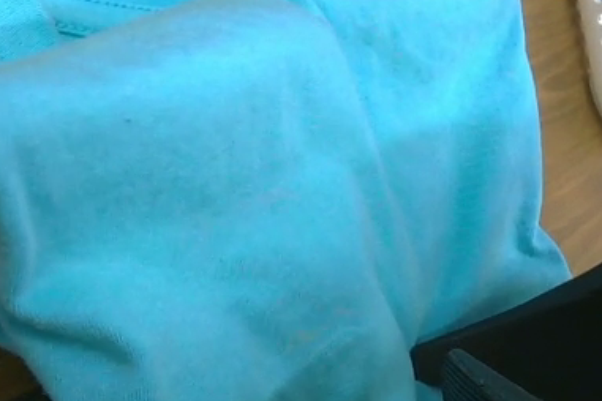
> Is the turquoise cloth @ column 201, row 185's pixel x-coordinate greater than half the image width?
no
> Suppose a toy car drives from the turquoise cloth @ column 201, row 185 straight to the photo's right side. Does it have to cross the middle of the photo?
yes
